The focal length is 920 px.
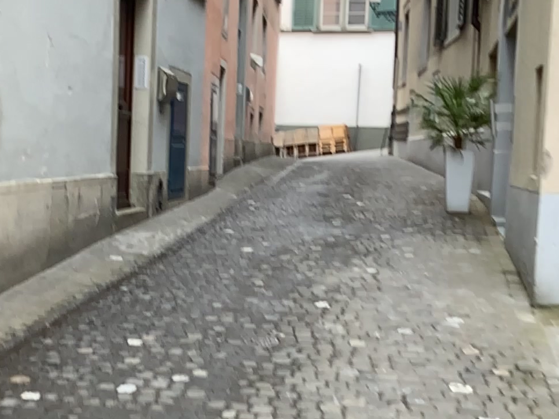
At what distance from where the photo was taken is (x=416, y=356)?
4.69m

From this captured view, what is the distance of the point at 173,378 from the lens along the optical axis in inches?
167

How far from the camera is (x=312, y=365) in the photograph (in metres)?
4.49

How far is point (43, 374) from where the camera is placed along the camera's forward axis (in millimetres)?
4210
